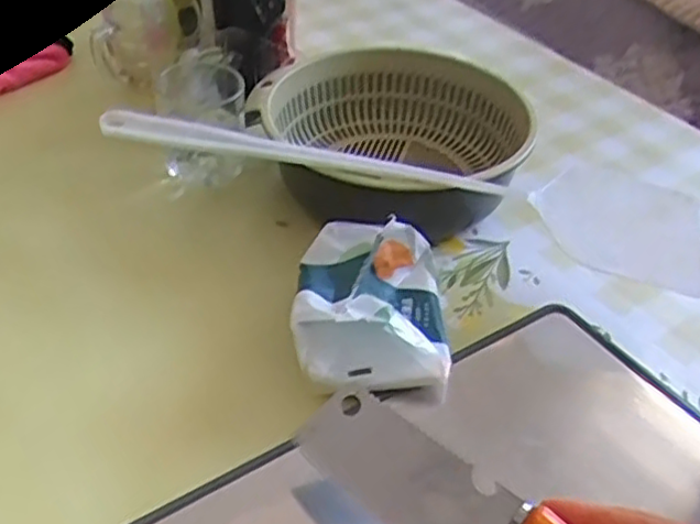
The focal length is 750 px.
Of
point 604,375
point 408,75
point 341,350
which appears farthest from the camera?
point 408,75

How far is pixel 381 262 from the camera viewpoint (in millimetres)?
524

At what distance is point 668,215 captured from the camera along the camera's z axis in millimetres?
532

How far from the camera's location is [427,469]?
1.257 feet

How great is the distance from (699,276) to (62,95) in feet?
1.995

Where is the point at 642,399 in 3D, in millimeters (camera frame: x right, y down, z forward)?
(191, 90, 489)

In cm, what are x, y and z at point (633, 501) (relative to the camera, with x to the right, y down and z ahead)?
(16.3, 13.8, 42.9)

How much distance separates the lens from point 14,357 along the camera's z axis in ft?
1.581

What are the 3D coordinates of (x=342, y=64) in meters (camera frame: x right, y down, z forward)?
(-0.007, -0.181, 0.683)

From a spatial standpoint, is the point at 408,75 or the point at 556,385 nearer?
the point at 556,385

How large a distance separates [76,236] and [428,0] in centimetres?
61.8

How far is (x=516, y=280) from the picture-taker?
57.8 centimetres

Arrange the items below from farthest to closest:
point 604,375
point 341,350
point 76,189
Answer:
point 76,189 > point 604,375 > point 341,350

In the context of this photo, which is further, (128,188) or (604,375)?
(128,188)

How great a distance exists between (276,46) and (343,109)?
0.286ft

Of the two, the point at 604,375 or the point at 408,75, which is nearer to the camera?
the point at 604,375

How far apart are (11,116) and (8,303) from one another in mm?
272

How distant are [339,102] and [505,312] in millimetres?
268

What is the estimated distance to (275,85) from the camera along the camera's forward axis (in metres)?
0.636

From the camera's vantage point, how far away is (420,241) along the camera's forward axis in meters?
0.531

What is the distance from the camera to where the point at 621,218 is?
1.787ft

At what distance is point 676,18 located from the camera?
1.149m

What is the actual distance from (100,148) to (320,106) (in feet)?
0.692
